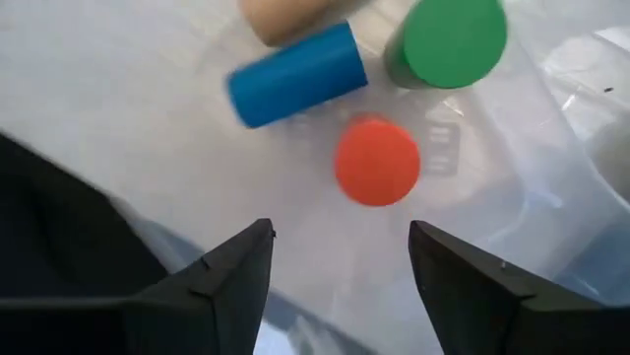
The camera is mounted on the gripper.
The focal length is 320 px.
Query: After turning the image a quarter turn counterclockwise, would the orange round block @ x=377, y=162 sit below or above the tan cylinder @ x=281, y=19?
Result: Above
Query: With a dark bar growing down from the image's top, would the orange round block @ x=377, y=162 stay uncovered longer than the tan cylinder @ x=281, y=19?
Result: Yes
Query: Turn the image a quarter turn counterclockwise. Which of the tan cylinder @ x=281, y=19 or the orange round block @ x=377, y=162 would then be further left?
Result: The tan cylinder
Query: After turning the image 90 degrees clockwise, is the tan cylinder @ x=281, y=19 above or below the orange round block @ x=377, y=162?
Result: Above
